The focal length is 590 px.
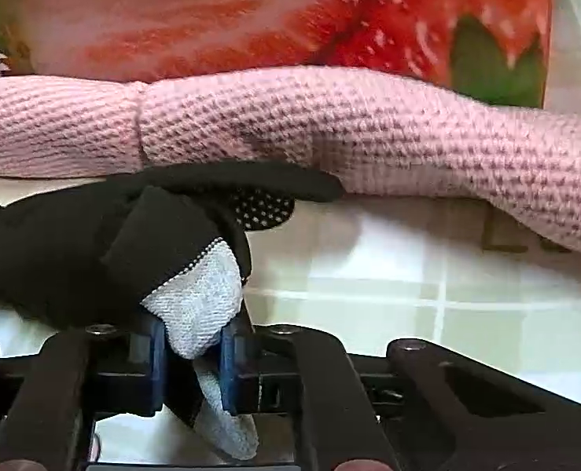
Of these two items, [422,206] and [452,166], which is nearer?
[452,166]

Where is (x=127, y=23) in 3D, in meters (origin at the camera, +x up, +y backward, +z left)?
(0.081, -0.209, 0.061)

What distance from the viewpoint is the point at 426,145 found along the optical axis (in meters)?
0.163

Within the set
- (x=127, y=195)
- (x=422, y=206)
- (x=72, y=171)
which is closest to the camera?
(x=127, y=195)

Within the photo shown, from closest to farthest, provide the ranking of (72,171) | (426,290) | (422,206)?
(426,290), (422,206), (72,171)

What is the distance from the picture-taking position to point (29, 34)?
223 mm

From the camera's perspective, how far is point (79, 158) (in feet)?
0.694

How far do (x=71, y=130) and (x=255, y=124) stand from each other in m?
0.073

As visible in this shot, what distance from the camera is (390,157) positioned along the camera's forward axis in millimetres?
171

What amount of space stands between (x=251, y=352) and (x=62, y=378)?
0.035 metres

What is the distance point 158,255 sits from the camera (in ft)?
0.406

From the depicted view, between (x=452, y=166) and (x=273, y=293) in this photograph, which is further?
(x=273, y=293)

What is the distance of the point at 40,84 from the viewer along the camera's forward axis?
0.687 ft

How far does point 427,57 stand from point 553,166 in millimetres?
67

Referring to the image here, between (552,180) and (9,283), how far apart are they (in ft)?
0.536

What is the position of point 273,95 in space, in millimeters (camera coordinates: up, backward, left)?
(43, -177, 5)

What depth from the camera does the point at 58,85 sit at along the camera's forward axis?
20.9cm

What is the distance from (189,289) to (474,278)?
0.294 ft

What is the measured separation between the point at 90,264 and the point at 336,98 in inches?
3.34

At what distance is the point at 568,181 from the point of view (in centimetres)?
14.3

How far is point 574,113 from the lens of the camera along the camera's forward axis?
20.7 cm

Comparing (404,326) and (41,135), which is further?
(41,135)

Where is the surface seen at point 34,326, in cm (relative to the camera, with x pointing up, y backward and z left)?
(-3.3, -18.9, 8.7)
